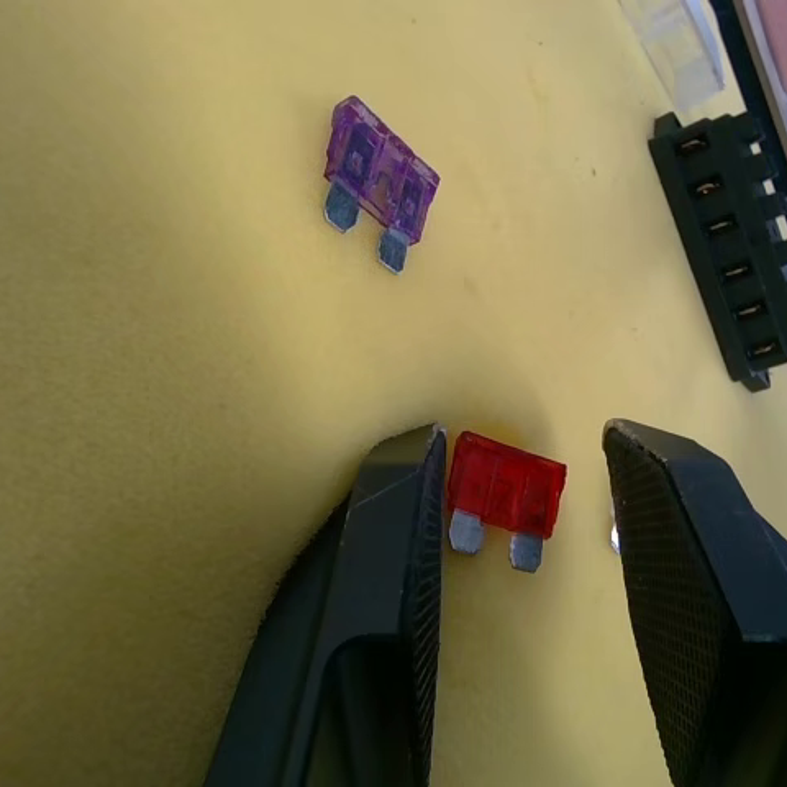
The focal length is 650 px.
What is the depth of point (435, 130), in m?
0.12
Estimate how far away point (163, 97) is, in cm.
7.8
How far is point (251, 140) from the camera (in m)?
0.09
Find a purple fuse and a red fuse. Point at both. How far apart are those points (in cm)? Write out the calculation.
Purple fuse: at (379, 166), depth: about 9.7 cm
Red fuse: at (505, 482), depth: about 9.9 cm
Offset across the image: about 5.1 cm
Depth offset = 9.9 - 9.7 = 0.2 cm
Total distance = sqrt(offset across the image^2 + depth offset^2) = sqrt(5.1^2 + 0.2^2) = 5.1 cm
